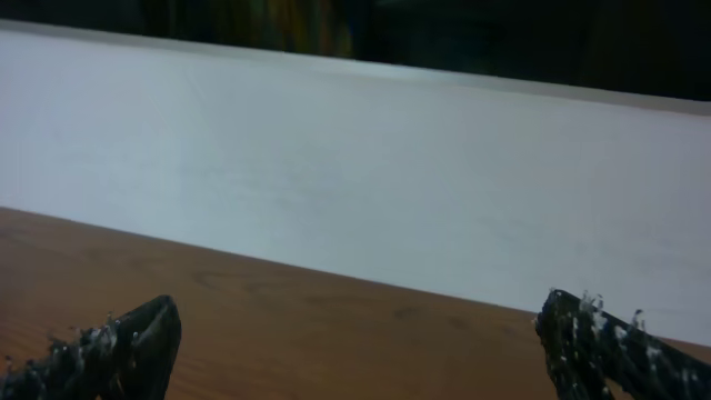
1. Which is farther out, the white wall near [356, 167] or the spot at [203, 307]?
The white wall near [356, 167]
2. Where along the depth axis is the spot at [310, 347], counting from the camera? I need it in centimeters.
45.6cm
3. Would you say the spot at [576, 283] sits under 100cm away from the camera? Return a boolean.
True
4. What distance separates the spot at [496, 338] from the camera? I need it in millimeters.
530mm
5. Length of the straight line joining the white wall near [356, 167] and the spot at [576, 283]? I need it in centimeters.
41.9cm
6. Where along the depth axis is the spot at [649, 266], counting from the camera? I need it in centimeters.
57.8cm
